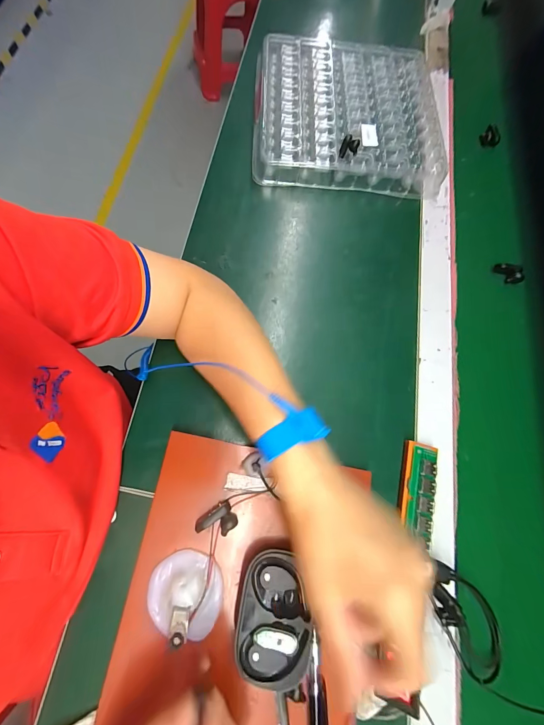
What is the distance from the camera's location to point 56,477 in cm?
22.3

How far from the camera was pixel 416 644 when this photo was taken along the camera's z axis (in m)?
0.196

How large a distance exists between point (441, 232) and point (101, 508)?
51.0 centimetres

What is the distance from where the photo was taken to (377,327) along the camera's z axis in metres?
0.380

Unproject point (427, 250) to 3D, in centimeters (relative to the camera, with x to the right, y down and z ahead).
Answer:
(19.9, -15.0, 42.2)

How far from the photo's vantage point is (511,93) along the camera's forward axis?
2.226 ft

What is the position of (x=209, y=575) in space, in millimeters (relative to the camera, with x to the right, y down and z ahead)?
(-56, 179, 279)

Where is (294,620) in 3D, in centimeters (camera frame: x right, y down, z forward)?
(1.5, 19.8, 26.3)

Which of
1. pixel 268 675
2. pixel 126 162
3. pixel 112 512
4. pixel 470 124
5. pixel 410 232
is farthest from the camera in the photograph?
pixel 126 162

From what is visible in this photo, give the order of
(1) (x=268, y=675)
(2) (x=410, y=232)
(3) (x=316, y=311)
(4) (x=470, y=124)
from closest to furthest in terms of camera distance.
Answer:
(1) (x=268, y=675), (3) (x=316, y=311), (2) (x=410, y=232), (4) (x=470, y=124)

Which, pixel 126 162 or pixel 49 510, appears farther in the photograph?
pixel 126 162

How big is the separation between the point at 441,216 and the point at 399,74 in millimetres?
242

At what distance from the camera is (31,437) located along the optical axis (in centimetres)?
20.0

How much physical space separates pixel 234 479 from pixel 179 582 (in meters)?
0.092

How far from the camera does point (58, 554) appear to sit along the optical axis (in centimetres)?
23.2

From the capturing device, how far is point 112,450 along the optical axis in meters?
0.290

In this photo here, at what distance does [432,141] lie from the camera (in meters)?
0.440

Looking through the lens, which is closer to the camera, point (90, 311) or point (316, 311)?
point (90, 311)

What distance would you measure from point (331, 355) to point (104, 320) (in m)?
0.244

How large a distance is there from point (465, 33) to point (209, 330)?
85.5 centimetres

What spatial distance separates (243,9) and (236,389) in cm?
174.6

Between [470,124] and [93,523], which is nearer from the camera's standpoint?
[93,523]

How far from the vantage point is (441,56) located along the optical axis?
530 mm
